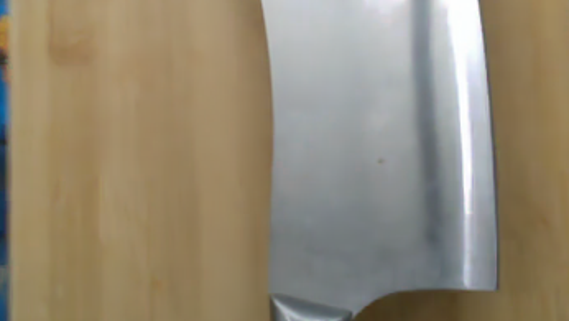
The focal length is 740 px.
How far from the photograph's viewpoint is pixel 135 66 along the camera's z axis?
1.010ft

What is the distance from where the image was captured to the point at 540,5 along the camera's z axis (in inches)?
11.69

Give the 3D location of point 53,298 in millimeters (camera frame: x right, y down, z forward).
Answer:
(-91, 54, 301)

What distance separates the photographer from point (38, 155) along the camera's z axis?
12.15 inches

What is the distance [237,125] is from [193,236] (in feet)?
0.155

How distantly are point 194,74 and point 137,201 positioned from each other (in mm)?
56

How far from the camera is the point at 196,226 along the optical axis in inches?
11.73

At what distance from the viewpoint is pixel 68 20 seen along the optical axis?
31.3 centimetres

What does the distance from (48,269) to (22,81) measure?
0.255 feet

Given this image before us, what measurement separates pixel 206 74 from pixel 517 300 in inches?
5.98

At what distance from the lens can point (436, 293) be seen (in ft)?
0.940

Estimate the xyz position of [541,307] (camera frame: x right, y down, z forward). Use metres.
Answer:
(0.099, 0.056, 0.283)

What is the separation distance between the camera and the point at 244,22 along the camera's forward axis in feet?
1.003

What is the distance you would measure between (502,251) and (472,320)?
0.029 metres

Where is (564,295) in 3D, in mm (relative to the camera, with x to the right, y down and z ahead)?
(108, 52, 283)

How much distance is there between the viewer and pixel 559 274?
0.284 m

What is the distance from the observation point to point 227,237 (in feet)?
0.973
